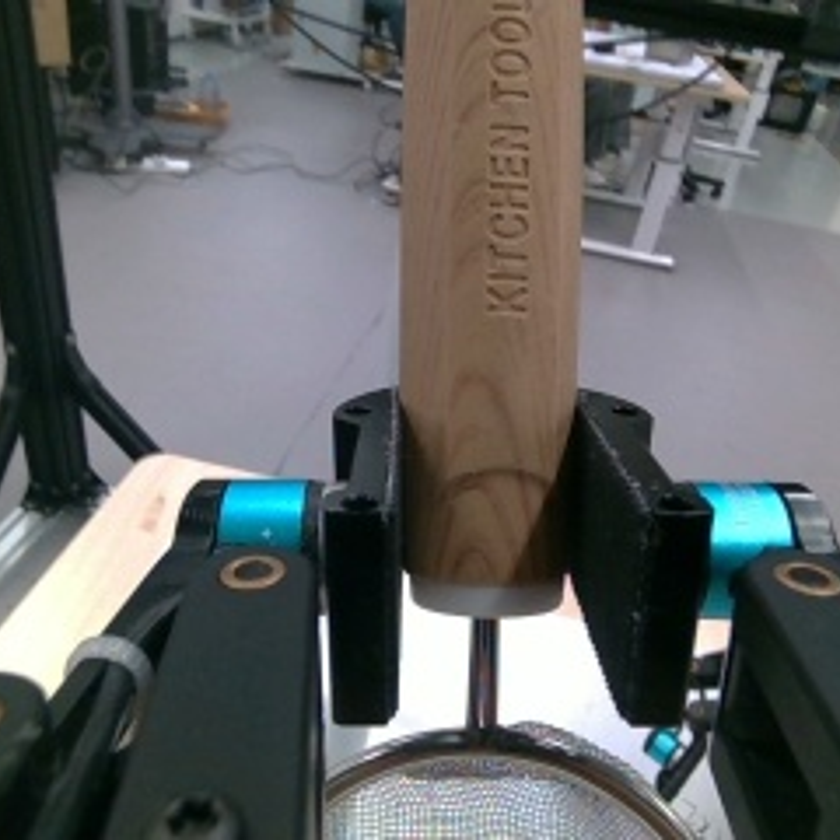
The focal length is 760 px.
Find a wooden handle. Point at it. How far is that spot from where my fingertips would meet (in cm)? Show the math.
Where the fingertips would meet: at (482, 463), depth ≈ 11.2 cm
Wooden handle: at (491, 106), depth ≈ 9.3 cm
Forward = object depth - fingertip depth = 9.3 - 11.2 = -1.9 cm
Right of the fingertips ≈ -0.1 cm
Down from the fingertips ≈ -4.5 cm
Total distance = √(forward² + right² + down²) = √((-1.9)² + (-0.1)² + (-4.5)²) = 4.9 cm
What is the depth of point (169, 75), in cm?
352.9
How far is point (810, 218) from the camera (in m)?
3.798
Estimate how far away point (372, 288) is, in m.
2.390
